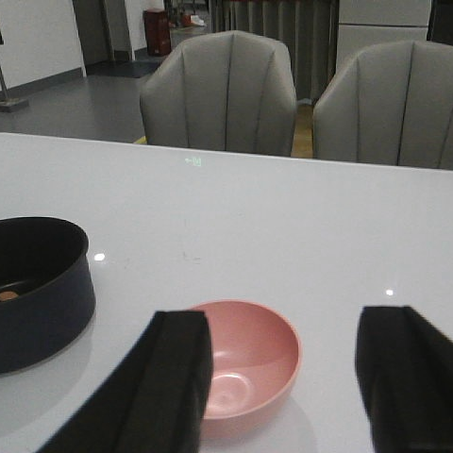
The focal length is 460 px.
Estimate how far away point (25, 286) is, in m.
0.560
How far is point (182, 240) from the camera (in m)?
0.664
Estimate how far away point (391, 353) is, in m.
0.097
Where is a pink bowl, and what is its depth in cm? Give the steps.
Pixel: (255, 342)
Opposite edges: (244, 301), (253, 427)
Size in the image = √((253 - 244)² + (427 - 301)²) = 126 px
Real size ≈ 11.5 cm
Distance from the camera = focal length · real size / size in the image = 460 · 11.5 / 126 = 42.0 cm
